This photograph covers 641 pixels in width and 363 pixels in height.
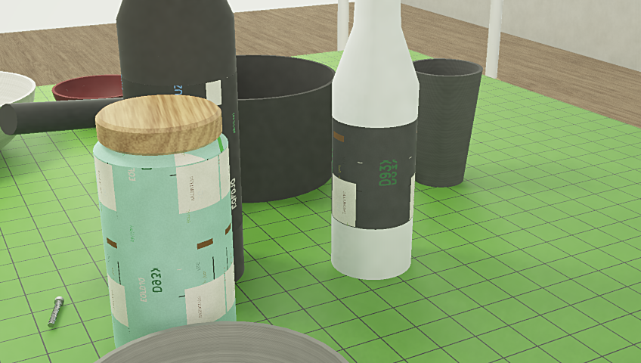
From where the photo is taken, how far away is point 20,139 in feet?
2.837

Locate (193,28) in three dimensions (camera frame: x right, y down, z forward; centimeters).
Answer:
(-7.7, -9.4, 48.6)

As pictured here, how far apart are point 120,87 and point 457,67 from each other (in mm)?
438

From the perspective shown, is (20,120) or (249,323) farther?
(20,120)

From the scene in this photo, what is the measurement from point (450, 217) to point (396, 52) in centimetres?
19.9

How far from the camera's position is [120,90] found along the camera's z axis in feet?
3.193

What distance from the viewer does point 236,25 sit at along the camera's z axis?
4.989 metres

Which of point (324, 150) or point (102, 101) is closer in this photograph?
point (102, 101)

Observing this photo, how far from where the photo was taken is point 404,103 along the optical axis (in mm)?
530

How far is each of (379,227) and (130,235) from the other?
192 mm

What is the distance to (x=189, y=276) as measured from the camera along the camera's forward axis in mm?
442

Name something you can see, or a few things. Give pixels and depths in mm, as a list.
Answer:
- bolt (55, 311): 523 mm

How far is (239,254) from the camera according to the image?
57.0 cm

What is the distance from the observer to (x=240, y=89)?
0.831 metres

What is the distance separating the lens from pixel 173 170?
16.42 inches

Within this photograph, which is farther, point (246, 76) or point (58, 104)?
point (246, 76)

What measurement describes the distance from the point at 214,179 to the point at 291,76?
0.397 metres

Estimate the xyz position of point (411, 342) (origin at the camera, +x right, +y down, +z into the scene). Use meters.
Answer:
(0.057, 0.101, 0.498)
